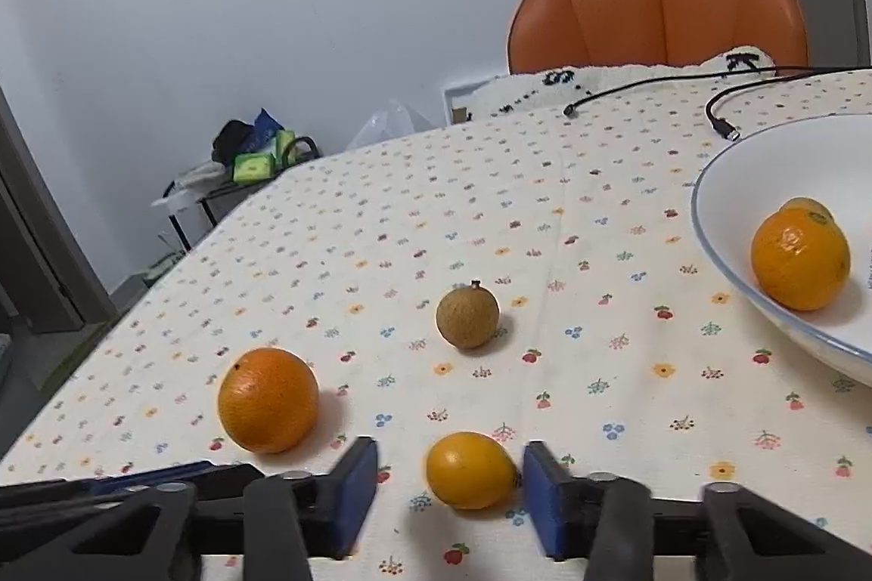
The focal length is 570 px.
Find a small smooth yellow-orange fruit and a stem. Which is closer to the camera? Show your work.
Small smooth yellow-orange fruit: pixel (470, 471), depth: about 15.7 cm
Stem: pixel (477, 284), depth: about 23.0 cm
Depths: 15.7 < 23.0
Closer to the camera: small smooth yellow-orange fruit
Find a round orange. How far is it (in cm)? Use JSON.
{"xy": [799, 258], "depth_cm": 16.2}
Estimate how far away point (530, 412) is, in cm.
19.4
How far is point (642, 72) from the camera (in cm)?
70.4
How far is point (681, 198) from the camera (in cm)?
28.1
